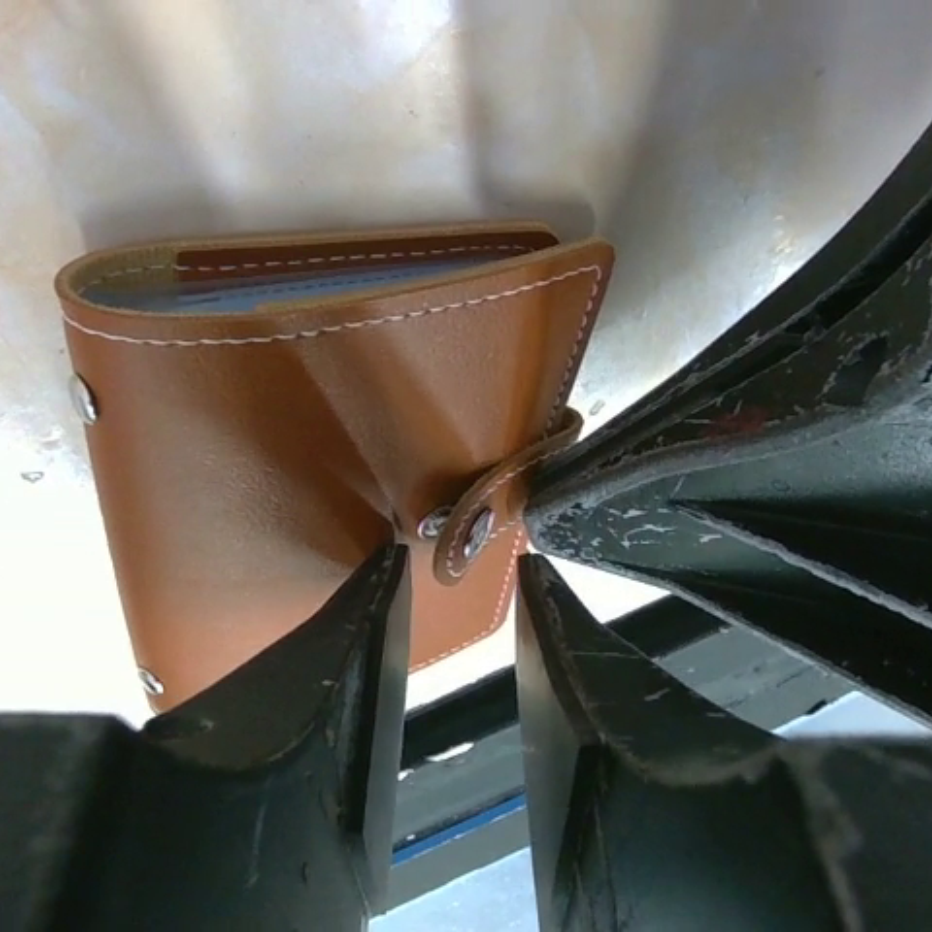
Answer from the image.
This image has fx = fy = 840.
To line up with the card holder located at x=263, y=447, the gripper must shift left.
From the lens, the card holder located at x=263, y=447 is about 5in away.
